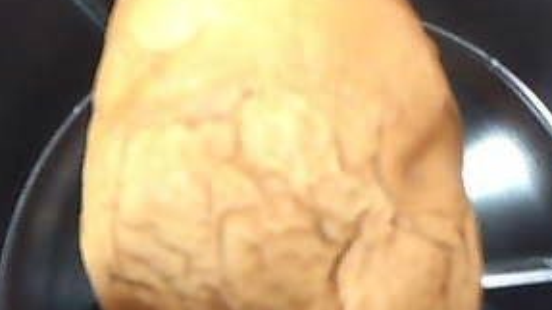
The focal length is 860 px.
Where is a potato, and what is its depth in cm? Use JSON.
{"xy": [285, 247], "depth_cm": 8.9}
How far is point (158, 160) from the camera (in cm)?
9.3
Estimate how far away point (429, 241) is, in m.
0.095
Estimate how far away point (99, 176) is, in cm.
9.8
